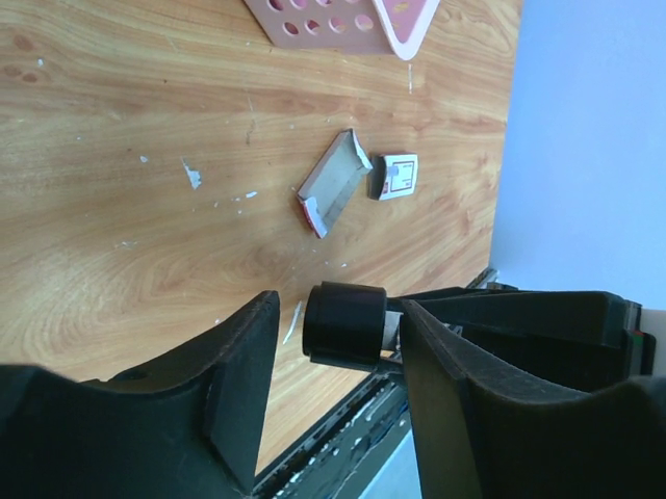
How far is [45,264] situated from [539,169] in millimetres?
793

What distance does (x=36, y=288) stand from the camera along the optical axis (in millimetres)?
162

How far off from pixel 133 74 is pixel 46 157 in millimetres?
52

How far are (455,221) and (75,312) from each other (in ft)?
1.583

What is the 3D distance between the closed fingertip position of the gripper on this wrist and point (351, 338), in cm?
1.9

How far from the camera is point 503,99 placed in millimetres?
644

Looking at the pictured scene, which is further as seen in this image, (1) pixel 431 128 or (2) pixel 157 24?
(1) pixel 431 128

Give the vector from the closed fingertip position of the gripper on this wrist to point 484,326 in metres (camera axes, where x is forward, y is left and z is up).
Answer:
(0.038, -0.068, -0.016)

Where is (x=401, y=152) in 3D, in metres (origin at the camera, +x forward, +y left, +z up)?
(0.394, -0.060, 0.098)

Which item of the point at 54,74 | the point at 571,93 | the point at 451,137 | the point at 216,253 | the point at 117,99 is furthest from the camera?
the point at 571,93

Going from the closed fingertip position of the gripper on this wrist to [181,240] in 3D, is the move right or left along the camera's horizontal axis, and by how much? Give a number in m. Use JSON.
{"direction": "left", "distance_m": 0.082}

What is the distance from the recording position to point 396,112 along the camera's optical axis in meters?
0.373

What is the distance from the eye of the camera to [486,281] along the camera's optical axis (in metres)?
0.801

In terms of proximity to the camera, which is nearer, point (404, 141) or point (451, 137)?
point (404, 141)

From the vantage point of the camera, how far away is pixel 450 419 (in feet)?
0.252

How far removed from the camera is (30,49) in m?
0.145

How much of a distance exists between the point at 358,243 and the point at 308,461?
0.203 m

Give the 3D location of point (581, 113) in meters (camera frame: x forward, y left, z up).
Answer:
(0.701, -0.422, 0.243)

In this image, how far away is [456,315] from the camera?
7.61 inches

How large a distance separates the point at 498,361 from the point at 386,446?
469 millimetres

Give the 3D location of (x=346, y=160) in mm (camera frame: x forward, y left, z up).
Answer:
(314, -5, 71)

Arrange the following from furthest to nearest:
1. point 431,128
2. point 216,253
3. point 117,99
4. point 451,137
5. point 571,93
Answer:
point 571,93 > point 451,137 > point 431,128 > point 216,253 > point 117,99

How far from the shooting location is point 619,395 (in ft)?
0.119

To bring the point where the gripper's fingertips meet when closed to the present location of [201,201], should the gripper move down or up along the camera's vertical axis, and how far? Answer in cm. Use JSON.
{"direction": "up", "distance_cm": 4.6}

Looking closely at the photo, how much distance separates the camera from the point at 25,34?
5.64 inches

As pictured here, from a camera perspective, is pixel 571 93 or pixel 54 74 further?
pixel 571 93

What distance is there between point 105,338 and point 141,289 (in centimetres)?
2.7
